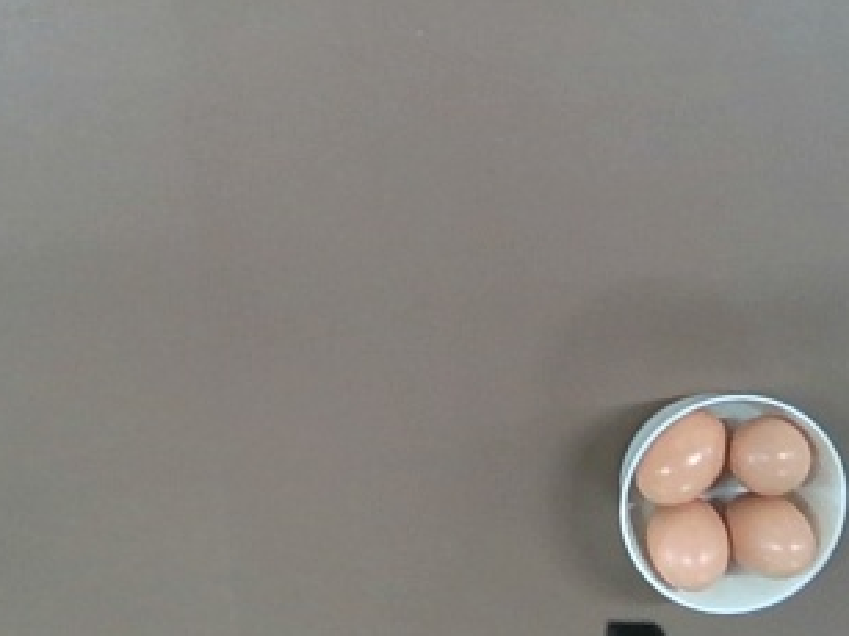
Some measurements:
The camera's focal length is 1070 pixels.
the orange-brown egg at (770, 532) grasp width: 4.1 centimetres
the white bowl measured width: 11.5 centimetres
